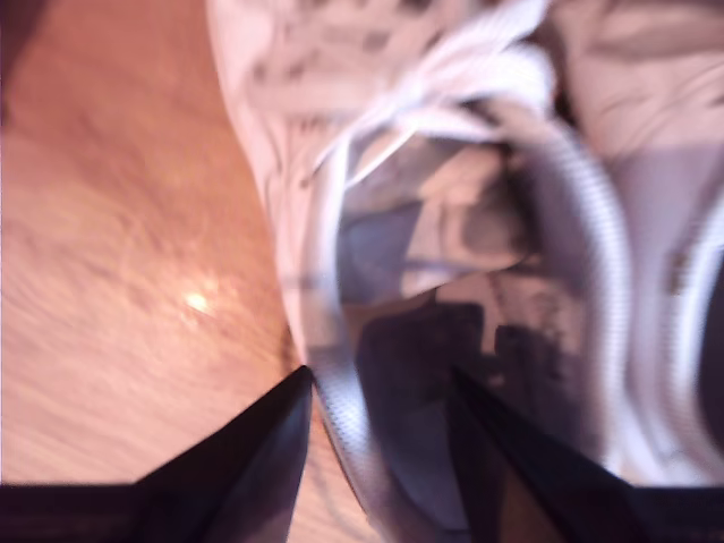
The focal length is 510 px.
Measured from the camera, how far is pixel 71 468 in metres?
0.218

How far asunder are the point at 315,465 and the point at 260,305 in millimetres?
70

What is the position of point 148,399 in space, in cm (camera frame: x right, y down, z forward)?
(-8.8, 5.3, 21.6)

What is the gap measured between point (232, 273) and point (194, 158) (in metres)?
0.050

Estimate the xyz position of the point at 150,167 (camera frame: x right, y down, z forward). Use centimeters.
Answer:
(-8.8, -4.3, 21.5)

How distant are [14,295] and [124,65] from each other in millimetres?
106

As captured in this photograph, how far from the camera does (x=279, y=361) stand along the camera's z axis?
0.214 m

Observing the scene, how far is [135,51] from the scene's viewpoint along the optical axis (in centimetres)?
21.6

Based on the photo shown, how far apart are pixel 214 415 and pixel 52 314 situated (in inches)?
3.13

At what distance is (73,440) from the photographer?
21.8 centimetres

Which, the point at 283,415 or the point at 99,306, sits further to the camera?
the point at 99,306

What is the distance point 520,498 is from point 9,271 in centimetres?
22.2

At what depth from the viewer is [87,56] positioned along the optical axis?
0.710 feet

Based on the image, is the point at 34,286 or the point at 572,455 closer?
the point at 572,455

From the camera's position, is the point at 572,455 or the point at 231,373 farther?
the point at 231,373

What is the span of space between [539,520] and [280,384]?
6.2 centimetres

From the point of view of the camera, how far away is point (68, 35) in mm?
217

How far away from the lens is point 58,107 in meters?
0.217

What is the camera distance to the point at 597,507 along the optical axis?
0.201ft

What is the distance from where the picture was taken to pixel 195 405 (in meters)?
0.215

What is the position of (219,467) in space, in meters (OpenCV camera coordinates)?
(-0.023, 0.032, 0.083)
